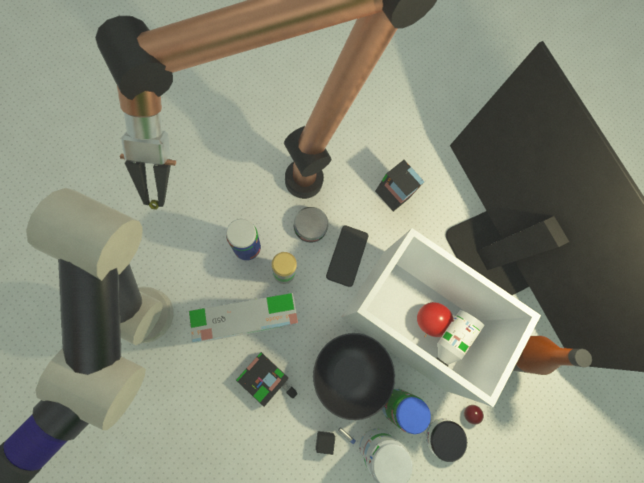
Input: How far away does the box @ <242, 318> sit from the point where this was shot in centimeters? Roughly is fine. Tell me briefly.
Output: Roughly 77 cm.
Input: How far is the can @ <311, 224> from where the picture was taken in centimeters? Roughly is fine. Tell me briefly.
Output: Estimated at 96 cm.
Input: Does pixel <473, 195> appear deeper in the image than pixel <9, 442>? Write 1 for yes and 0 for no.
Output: 1
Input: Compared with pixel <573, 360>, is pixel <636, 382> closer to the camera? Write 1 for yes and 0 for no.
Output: 0
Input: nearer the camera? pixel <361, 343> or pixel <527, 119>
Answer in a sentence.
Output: Pixel <527, 119> sits closer.
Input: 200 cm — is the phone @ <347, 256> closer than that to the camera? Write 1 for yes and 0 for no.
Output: 1
